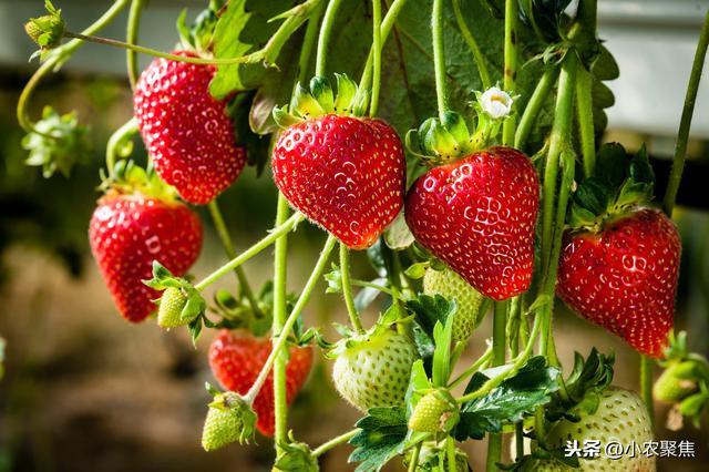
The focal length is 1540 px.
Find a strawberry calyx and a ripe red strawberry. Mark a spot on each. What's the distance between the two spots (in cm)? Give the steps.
Strawberry calyx: at (458, 132), depth ~ 40.6 cm
Ripe red strawberry: at (480, 218), depth ~ 41.0 cm
Difference in the image plane ~ 2.4 cm
Depth difference = 41.0 - 40.6 = 0.4 cm
Total distance = sqrt(difference in the image plane**2 + depth difference**2) = sqrt(2.4**2 + 0.4**2) = 2.4 cm
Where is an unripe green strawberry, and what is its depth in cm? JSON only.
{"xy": [373, 368], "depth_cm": 43.8}
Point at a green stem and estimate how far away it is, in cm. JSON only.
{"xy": [278, 324], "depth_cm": 45.3}
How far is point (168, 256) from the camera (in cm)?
54.3
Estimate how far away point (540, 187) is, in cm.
41.7
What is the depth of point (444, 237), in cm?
41.6
